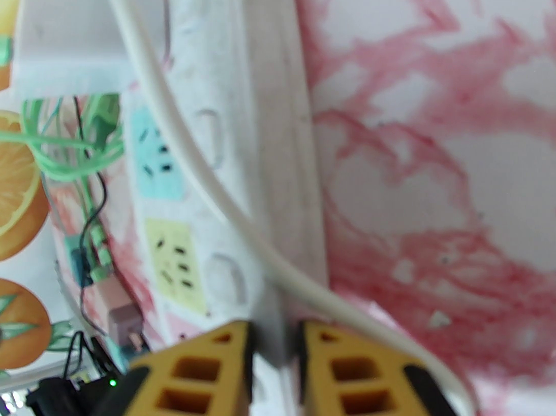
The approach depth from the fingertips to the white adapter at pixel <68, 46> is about 1.0 inches.
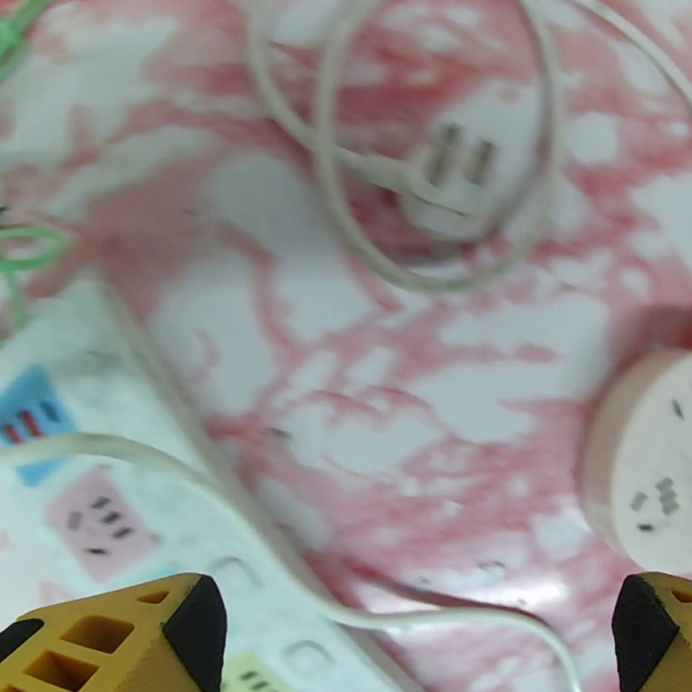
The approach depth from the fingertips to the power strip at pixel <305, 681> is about 1.3 inches.
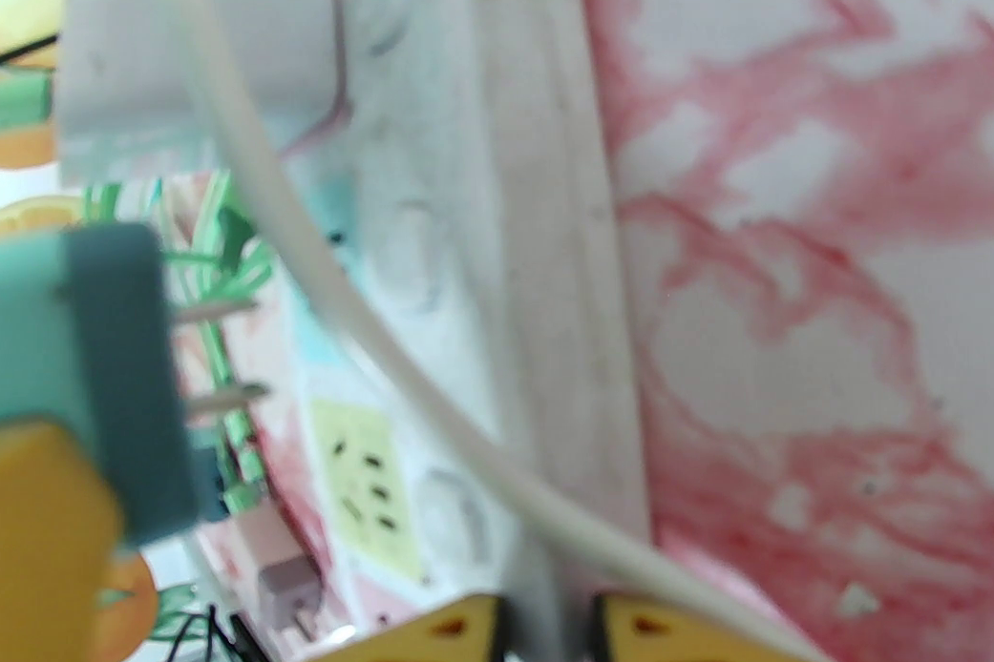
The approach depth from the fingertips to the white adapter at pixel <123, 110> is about 0.9 inches.
